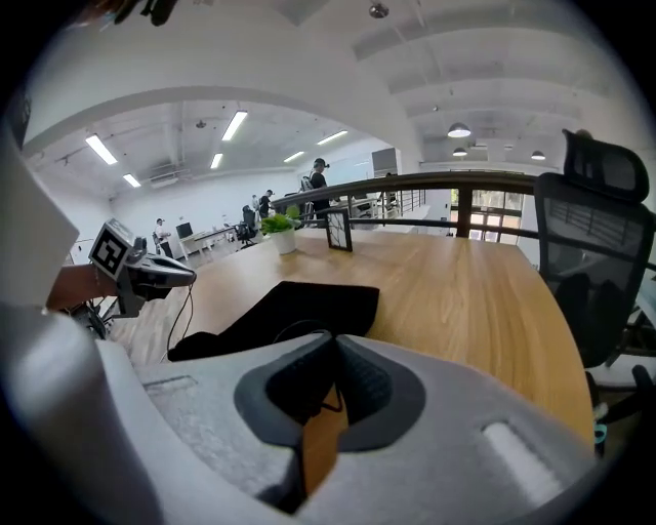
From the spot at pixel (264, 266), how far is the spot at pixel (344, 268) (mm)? 303 millimetres
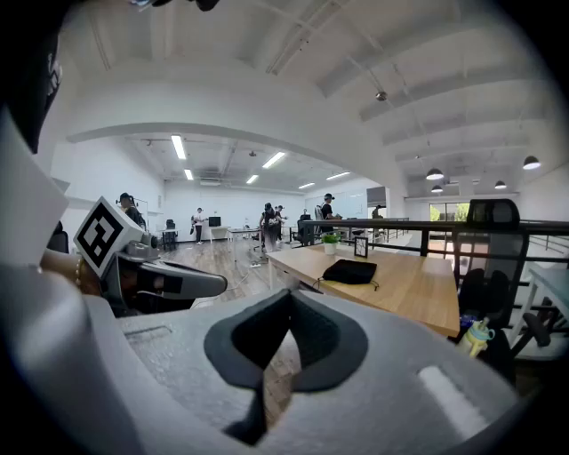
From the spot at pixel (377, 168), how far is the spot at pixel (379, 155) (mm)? 497 millimetres
